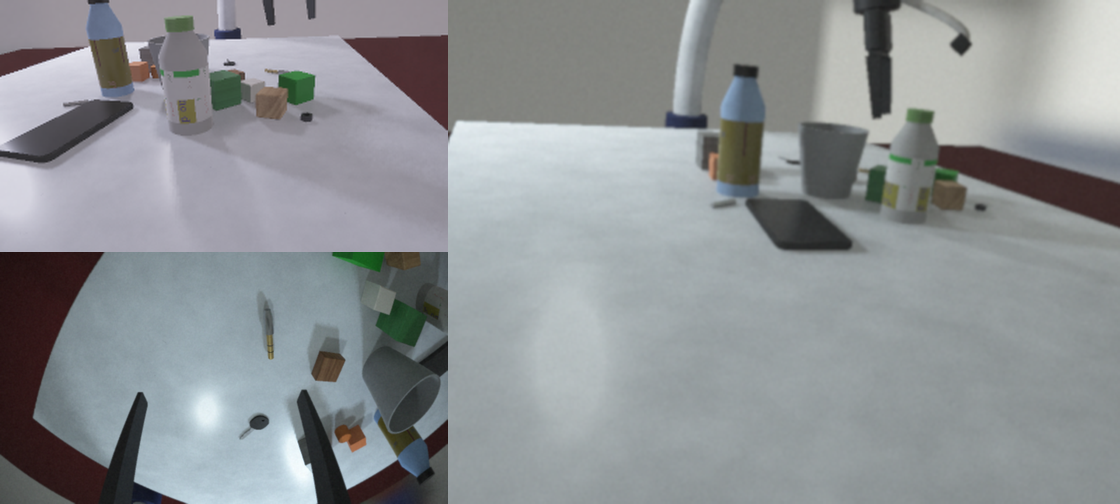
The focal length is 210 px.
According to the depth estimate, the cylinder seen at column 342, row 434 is 0.285 m from the camera.
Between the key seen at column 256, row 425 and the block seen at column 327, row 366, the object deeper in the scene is the key.
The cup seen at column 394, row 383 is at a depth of 0.166 m.
